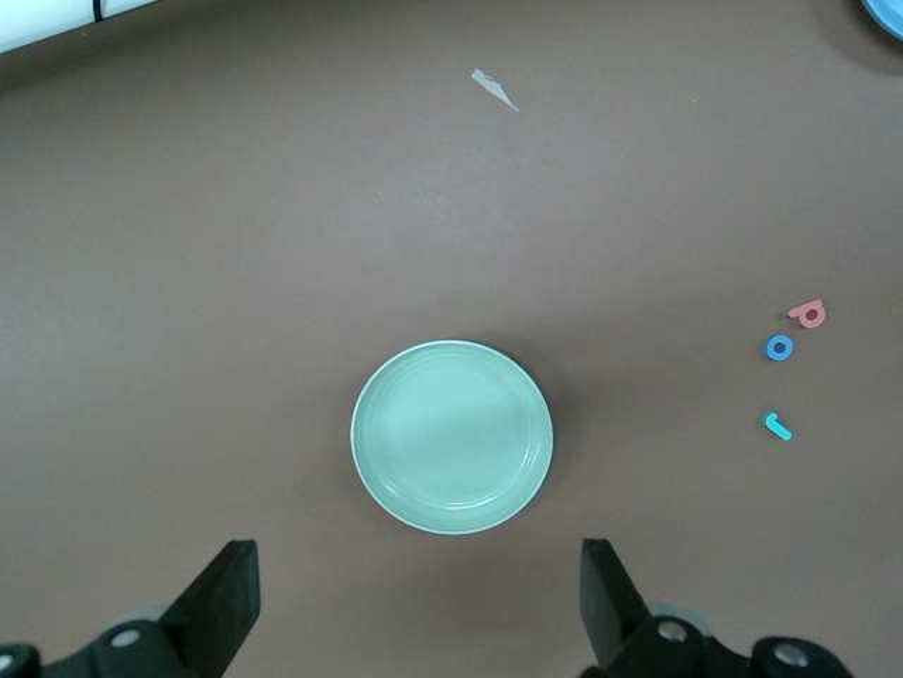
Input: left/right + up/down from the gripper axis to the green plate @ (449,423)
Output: 0.3cm right, then 5.0cm down
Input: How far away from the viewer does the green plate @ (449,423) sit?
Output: 55.2cm
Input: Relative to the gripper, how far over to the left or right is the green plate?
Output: 0.3cm right
